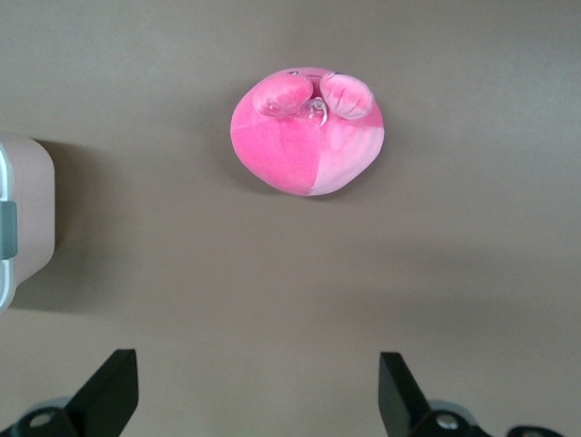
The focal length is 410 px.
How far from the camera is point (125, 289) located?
62.5 centimetres

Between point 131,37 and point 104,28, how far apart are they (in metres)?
0.038

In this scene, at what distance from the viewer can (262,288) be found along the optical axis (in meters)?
0.622

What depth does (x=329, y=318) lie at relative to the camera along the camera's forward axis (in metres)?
0.630

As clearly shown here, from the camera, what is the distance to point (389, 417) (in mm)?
132

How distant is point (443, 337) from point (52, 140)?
0.647 m

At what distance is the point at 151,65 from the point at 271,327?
41.7 centimetres

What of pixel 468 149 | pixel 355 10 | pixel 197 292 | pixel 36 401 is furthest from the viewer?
pixel 36 401

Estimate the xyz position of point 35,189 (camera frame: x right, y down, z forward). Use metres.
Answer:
(-0.321, -0.037, 0.514)

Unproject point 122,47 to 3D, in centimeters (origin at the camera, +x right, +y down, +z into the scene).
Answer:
(-22.9, -23.3, 55.4)

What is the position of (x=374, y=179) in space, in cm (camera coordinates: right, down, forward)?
(11.9, -5.5, 58.7)

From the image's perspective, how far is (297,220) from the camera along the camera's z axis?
600mm

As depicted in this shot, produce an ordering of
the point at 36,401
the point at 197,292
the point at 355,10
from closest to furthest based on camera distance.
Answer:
the point at 355,10 < the point at 197,292 < the point at 36,401

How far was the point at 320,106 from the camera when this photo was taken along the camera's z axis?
0.413 meters

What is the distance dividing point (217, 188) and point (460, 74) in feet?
1.218

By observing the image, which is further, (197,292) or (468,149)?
(197,292)

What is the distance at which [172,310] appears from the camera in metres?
0.631

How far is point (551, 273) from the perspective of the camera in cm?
61.1

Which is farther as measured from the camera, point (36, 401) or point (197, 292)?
point (36, 401)

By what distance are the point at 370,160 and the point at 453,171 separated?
0.159 meters

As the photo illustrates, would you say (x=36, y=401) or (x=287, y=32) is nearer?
(x=287, y=32)

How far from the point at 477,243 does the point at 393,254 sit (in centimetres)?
12.4

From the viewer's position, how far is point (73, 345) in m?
0.645
